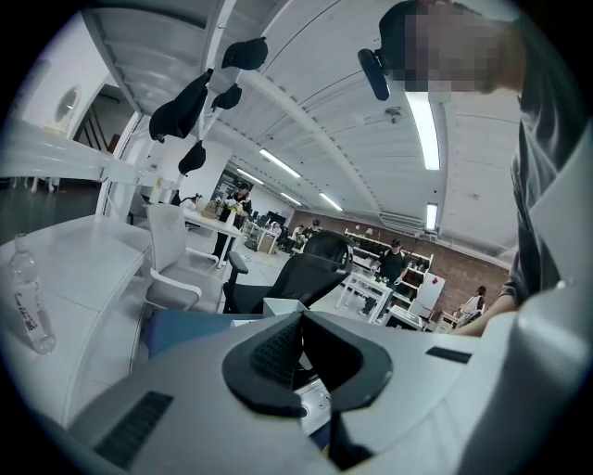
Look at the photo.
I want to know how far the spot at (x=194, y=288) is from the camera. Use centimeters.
58 centimetres
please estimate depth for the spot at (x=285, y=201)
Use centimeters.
480 centimetres
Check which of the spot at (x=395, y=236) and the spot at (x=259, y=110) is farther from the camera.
the spot at (x=395, y=236)
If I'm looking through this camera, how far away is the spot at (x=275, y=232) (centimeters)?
458 centimetres
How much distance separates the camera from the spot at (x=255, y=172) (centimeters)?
446 centimetres
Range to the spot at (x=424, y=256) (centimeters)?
315 centimetres
